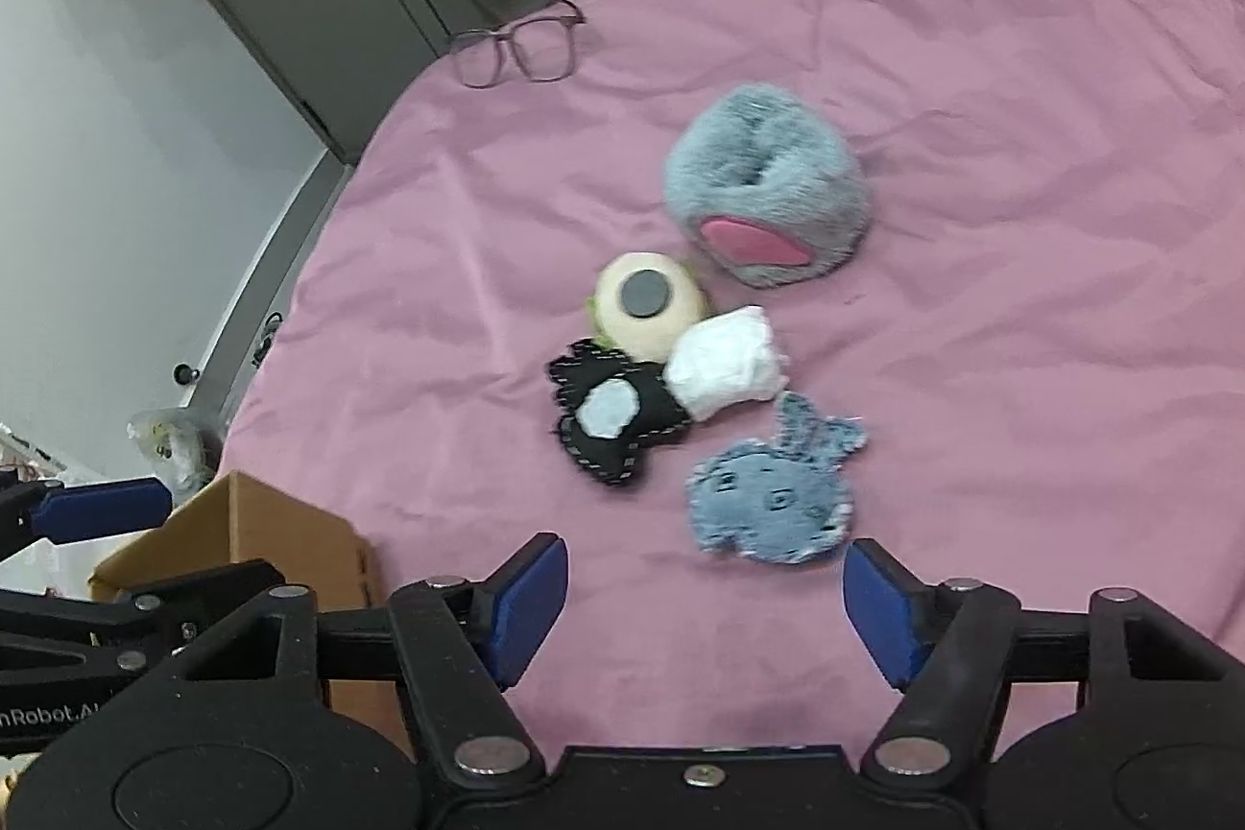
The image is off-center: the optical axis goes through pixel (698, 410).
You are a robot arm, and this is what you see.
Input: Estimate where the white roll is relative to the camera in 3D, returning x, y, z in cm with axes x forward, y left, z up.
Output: 28.6, -0.9, 0.5
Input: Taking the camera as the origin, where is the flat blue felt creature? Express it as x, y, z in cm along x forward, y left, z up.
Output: 25.2, -2.4, -4.0
